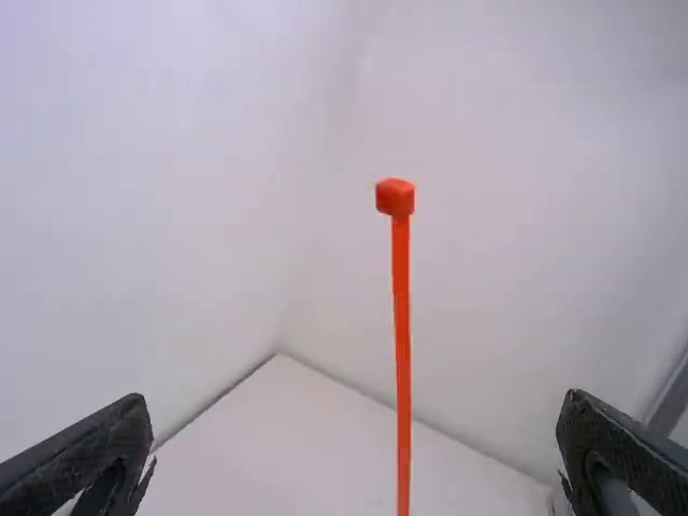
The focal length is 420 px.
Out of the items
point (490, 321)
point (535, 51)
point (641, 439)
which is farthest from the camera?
point (490, 321)

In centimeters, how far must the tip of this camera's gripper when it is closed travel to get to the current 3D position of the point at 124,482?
4.9

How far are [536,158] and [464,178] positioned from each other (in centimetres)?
13.8

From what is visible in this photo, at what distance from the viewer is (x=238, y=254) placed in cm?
71.1

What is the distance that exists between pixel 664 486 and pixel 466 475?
89.7cm

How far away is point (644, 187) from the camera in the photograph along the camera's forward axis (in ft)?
2.465

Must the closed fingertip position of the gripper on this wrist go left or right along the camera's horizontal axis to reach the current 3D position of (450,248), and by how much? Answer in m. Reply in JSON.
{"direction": "right", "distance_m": 0.204}

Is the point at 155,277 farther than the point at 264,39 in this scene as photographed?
No

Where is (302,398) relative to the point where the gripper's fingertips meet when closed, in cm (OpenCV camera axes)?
(-11.1, 26.3, 81.8)

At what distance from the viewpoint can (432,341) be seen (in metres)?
0.931

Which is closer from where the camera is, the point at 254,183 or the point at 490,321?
the point at 254,183

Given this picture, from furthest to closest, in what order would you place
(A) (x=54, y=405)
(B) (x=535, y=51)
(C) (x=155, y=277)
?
(B) (x=535, y=51), (C) (x=155, y=277), (A) (x=54, y=405)

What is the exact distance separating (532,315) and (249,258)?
57.2 centimetres

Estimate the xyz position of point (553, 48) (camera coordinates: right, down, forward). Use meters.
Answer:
(0.364, -0.388, 0.757)

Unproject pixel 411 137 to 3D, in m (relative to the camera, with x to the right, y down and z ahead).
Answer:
(0.119, -0.258, 0.867)

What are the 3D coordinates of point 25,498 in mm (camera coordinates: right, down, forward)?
(-47, 34, 60)

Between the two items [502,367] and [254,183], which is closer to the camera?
[254,183]

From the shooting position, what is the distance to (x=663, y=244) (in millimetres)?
758

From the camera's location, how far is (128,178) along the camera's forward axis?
447mm

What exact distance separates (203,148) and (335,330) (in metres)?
0.579

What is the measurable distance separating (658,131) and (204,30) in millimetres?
751

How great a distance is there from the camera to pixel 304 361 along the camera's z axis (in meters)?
1.046

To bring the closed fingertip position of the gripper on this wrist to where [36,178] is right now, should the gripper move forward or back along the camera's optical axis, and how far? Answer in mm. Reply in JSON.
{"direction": "forward", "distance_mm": 261}

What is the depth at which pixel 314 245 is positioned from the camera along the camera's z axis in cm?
98.0

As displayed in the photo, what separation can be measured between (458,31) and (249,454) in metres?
0.866

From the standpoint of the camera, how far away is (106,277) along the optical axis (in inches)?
18.25

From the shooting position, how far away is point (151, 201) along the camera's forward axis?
488 millimetres
